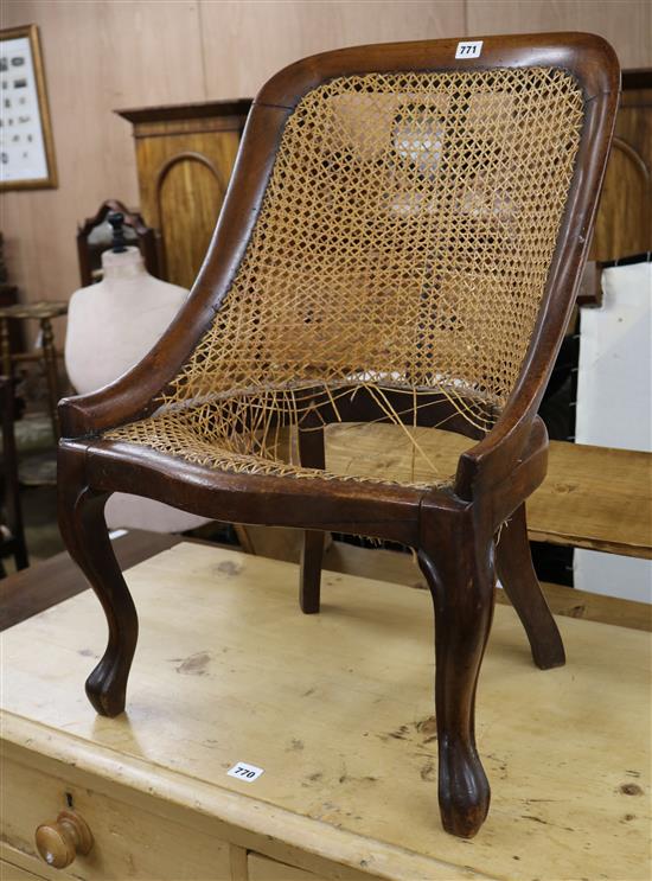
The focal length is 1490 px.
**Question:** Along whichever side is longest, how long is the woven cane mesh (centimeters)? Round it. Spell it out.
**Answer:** seventy-four centimetres

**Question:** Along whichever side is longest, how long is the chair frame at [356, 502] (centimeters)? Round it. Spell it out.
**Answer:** ninety centimetres

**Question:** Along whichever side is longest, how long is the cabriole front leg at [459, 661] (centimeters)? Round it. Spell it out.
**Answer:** thirty-five centimetres

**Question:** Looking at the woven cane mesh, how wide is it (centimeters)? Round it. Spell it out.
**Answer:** forty-five centimetres

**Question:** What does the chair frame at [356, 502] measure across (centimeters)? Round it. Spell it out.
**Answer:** fifty-six centimetres

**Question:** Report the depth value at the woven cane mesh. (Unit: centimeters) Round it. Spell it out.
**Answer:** two hundred eleven centimetres

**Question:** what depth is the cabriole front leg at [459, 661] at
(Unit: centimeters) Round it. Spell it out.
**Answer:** one hundred sixty centimetres

